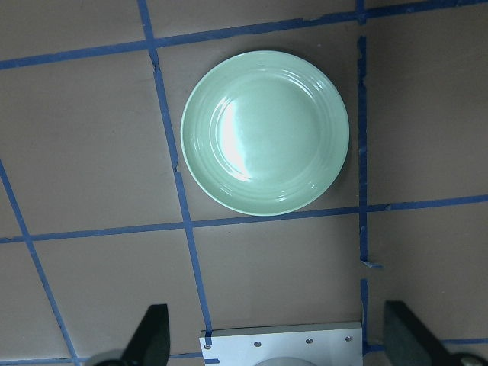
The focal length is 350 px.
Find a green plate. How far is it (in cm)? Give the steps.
Position in the image: (264, 132)
Endpoints: (180, 133), (348, 133)
Span in pixels = 348 − 180 = 168 px
True span ≈ 20.5 cm
Depth = focal length × true span ÷ span in pixels = 350 × 20.5 ÷ 168 = 42.7 cm
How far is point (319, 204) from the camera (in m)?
0.474
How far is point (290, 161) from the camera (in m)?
0.450
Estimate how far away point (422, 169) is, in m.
0.448
